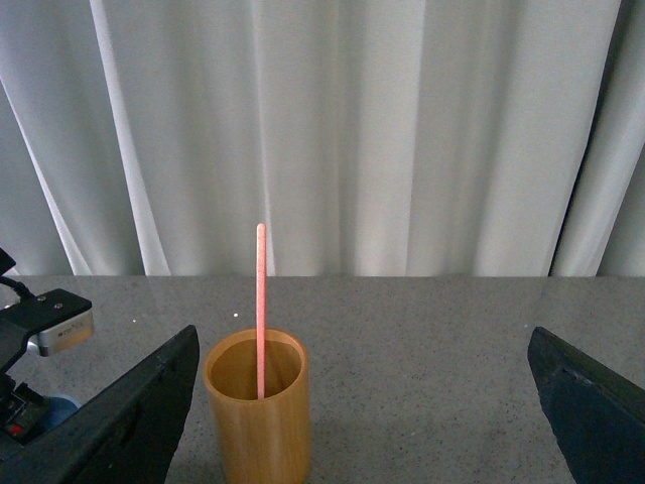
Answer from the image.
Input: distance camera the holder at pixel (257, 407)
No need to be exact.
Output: 28 cm
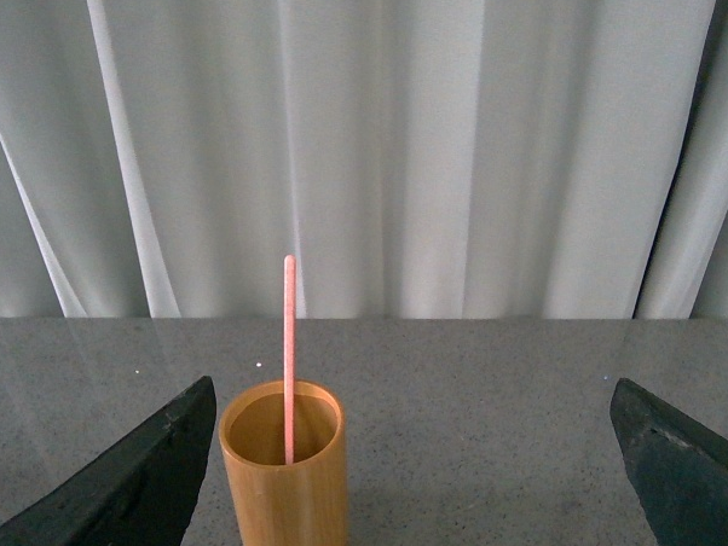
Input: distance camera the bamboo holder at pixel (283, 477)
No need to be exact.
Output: 28 cm
